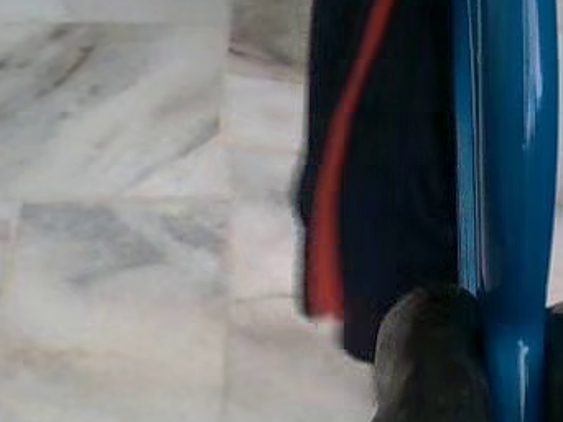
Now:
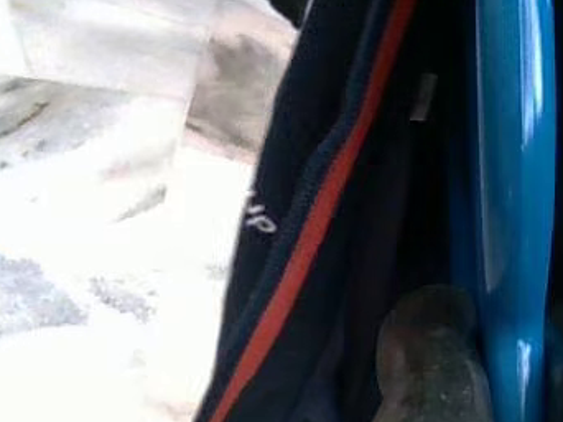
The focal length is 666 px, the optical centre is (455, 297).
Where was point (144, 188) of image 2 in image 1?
[198, 121]
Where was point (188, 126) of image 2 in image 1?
[231, 51]
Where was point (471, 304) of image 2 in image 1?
on the gripper
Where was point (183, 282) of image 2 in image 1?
[248, 211]
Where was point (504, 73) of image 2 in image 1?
moved
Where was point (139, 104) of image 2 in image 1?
[180, 35]
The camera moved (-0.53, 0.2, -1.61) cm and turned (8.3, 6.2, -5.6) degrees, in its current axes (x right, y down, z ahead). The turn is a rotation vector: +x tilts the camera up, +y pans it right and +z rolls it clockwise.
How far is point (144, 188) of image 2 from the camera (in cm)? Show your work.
In image 1: (198, 121)
Lens distortion: small
Without the rotation = (198, 121) rotated by (-8.3, -6.2, 5.6) degrees = (135, 187)
Disparity in x = 135 − 144 = -9 px, too small to triangulate
Estimated depth ≈ 95.5 cm
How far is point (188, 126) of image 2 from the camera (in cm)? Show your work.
In image 1: (231, 51)
Lens distortion: small
Without the rotation = (231, 51) rotated by (-8.3, -6.2, 5.6) degrees = (180, 124)
Disparity in x = 180 − 188 = -8 px, too small to triangulate
Estimated depth ≈ 103.2 cm
